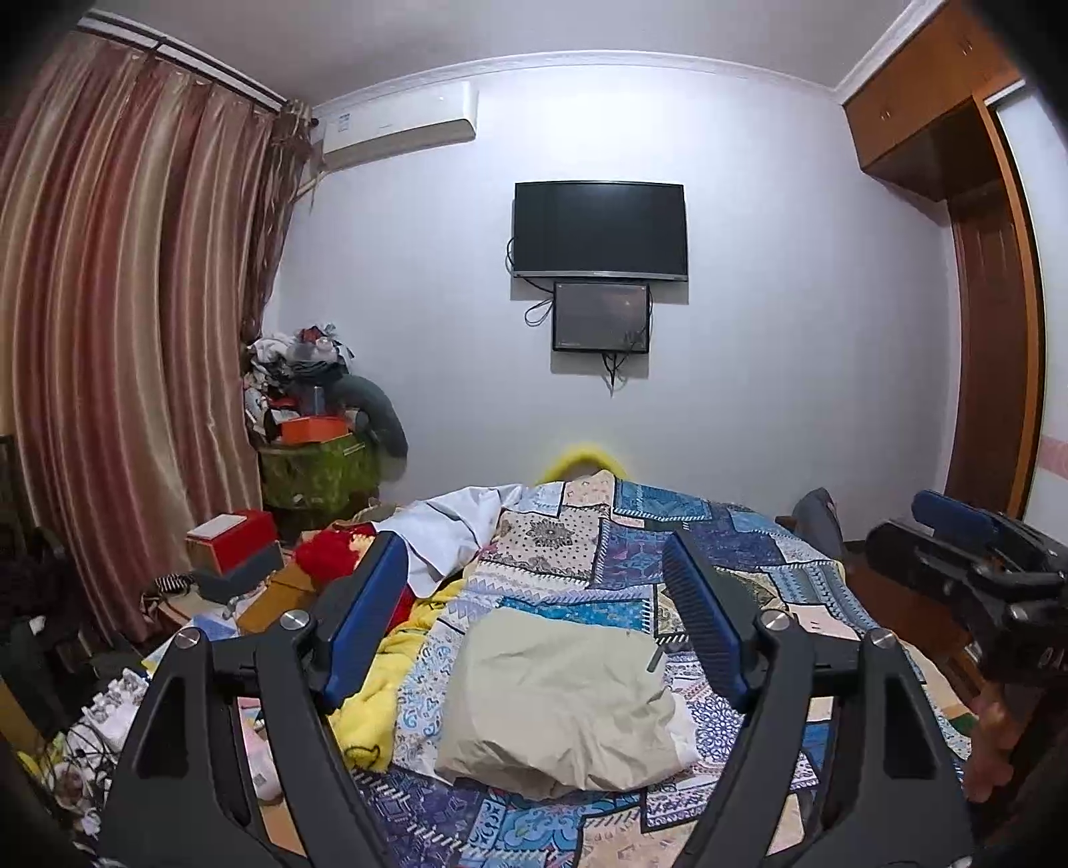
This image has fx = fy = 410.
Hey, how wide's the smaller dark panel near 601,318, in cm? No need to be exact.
40 cm.
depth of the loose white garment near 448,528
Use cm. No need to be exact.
91 cm.
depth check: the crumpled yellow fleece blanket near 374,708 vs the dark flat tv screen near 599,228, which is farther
The dark flat tv screen.
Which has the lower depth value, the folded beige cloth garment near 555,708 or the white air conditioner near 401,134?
The folded beige cloth garment.
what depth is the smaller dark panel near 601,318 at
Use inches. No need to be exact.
64 in.
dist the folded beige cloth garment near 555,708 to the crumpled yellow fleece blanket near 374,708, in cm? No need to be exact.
20 cm.
